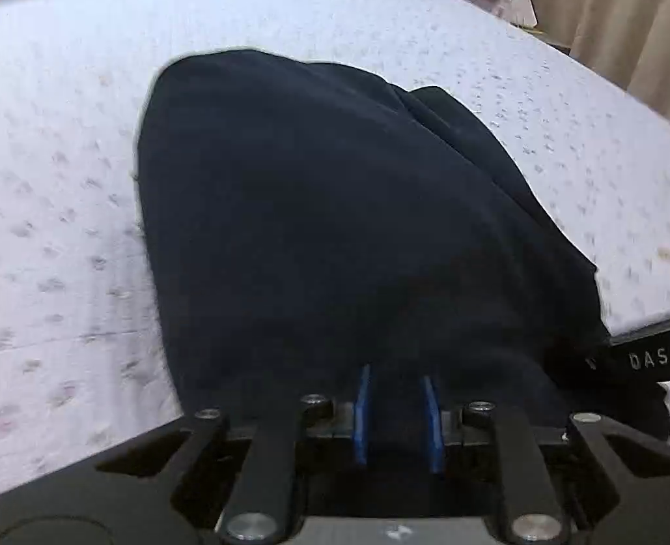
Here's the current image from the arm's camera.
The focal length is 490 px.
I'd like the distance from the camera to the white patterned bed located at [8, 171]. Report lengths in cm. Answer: approx. 34.6cm
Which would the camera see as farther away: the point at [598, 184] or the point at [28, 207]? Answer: the point at [598, 184]
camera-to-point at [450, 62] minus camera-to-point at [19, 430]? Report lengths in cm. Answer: approx. 52.1cm
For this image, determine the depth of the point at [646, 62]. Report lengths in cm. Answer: approx. 121.6cm
